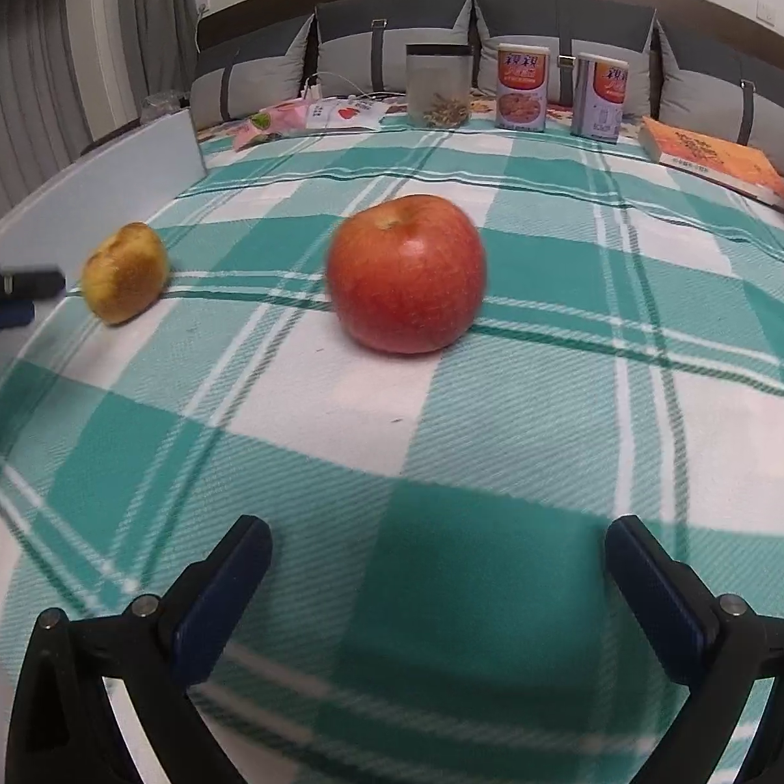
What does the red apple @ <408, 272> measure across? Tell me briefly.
6.2cm wide.

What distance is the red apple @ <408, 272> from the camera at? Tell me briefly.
Around 13.2cm.

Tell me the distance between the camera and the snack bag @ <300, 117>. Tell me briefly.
The depth is 41.9cm.

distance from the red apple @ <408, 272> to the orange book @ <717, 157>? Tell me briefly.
Just about 50.4cm.

